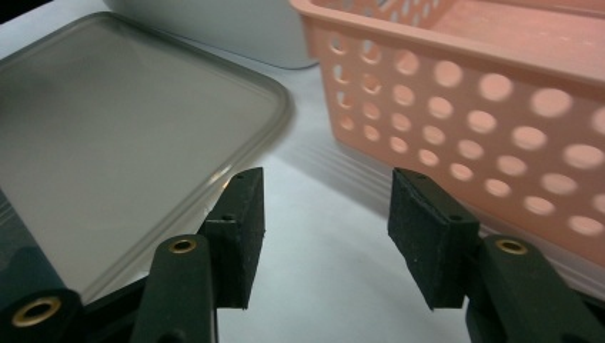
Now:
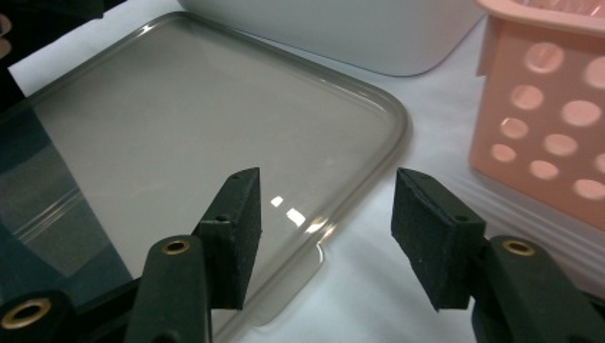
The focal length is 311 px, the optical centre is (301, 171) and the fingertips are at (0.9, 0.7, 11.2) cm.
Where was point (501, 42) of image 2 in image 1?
[314, 33]
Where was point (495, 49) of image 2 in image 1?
[313, 38]
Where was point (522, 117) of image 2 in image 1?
[345, 91]
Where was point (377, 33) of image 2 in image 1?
[265, 31]
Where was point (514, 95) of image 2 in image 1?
[334, 73]
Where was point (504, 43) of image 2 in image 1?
[316, 34]
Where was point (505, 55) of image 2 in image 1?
[319, 42]
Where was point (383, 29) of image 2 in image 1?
[268, 27]
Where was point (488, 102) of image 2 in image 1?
[325, 81]
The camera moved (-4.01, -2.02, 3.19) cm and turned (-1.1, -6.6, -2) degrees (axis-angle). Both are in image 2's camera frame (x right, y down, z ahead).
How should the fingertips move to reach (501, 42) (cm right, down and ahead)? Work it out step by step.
In image 1: (314, 33)
Lens distortion: small
Without the rotation = (314, 33) rotated by (1.1, 6.6, 2) degrees = (356, 25)
Shift in x = 356 − 501 = -145 px
Pixels from centre = 356 − 301 = 55 px
Depth = (focal length × move right − pixels from centre × move ahead) ÷ shift = (311 × (-4.01) − 55 × 3.19) ÷ (-145) = (-1247.11 − 175.45) ÷ (-145) = -1422.56 ÷ (-145) = 9.8 cm
Right of the camera = (x − centre x) × depth ÷ focal length = (501 − 301) × 9.8 ÷ 311 = 6.3 cm
Down from the camera = (y − centre y) × depth ÷ focal length = (42 − 171) × 9.8 ÷ 311 = -4.1 cm
Offset = (right, down, depth) − fingertips = (6.3, -4.1, 9.8) − (0.9, 0.7, 11.2) = (5.4, -4.8, -1.4) cm
If I closed now, would that point be between the fingertips? no
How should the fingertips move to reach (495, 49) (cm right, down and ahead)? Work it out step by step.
In image 1: (313, 38)
Lens distortion: small
Without the rotation = (313, 38) rotated by (1.1, 6.6, 2) degrees = (354, 30)
Shift in x = 354 − 495 = -141 px
Pixels from centre = 354 − 301 = 53 px
Depth = (focal length × move right − pixels from centre × move ahead) ÷ shift = (311 × (-4.01) − 53 × 3.19) ÷ (-141) = (-1247.11 − 169.07) ÷ (-141) = -1416.18 ÷ (-141) = 10.0 cm
Right of the camera = (x − centre x) × depth ÷ focal length = (495 − 301) × 10.0 ÷ 311 = 6.2 cm
Down from the camera = (y − centre y) × depth ÷ focal length = (49 − 171) × 10.0 ÷ 311 = -3.9 cm
Offset = (right, down, depth) − fingertips = (6.2, -3.9, 10.0) − (0.9, 0.7, 11.2) = (5.3, -4.6, -1.2) cm
If I closed now, would that point be between the fingertips? no
